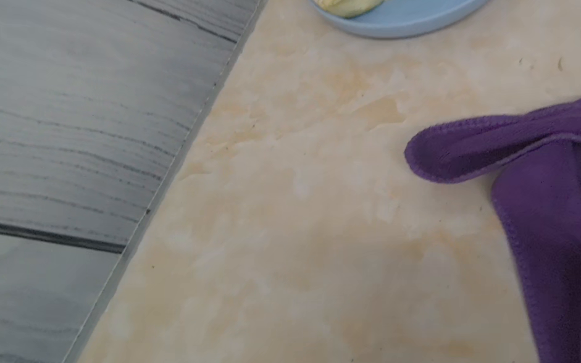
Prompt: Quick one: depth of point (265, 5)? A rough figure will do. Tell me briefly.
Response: 0.41 metres.

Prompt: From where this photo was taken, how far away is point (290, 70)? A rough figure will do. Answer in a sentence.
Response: That's 0.34 metres.

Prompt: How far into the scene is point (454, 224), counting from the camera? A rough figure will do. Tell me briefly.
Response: 0.22 metres from the camera.

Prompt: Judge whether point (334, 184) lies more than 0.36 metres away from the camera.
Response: No.

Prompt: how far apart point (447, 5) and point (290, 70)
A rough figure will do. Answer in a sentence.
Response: That's roughly 0.14 metres.

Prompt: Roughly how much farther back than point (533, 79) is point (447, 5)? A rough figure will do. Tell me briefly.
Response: Looks like 0.05 metres.

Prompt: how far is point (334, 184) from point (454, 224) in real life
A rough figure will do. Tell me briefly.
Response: Straight line: 0.08 metres.

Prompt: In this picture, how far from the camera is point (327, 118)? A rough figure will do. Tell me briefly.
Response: About 0.30 metres.

